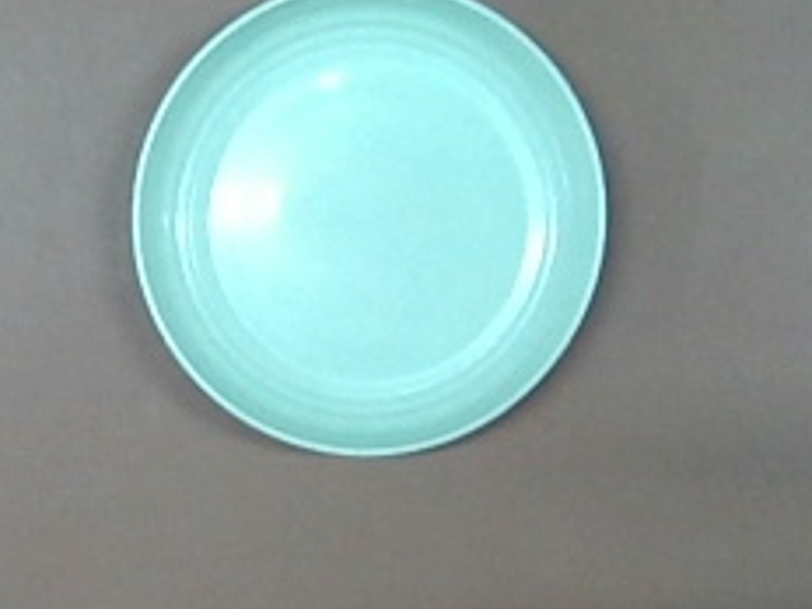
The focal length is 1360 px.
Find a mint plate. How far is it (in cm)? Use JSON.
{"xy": [365, 218], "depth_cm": 59.4}
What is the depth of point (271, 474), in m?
0.617
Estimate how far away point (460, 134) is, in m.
0.586
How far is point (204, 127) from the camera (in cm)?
58.4
